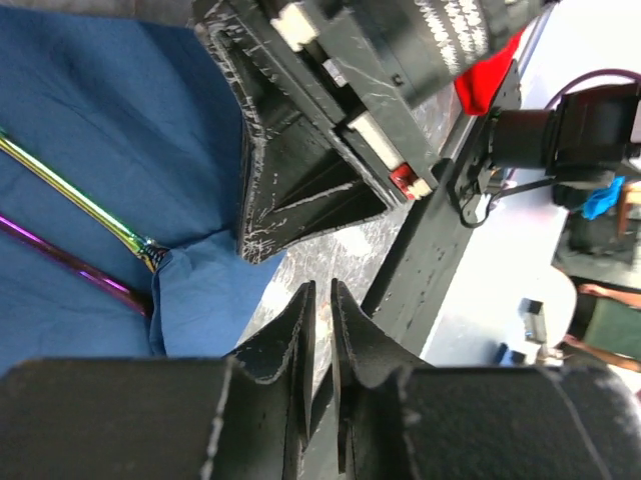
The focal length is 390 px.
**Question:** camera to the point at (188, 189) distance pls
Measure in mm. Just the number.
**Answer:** 176

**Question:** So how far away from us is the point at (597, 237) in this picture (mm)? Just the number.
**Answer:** 3595

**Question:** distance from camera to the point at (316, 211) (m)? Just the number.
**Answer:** 0.174

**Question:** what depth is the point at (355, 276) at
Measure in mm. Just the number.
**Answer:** 296

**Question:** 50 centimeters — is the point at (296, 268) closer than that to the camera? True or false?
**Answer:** true

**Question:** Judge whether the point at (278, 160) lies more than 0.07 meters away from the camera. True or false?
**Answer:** true

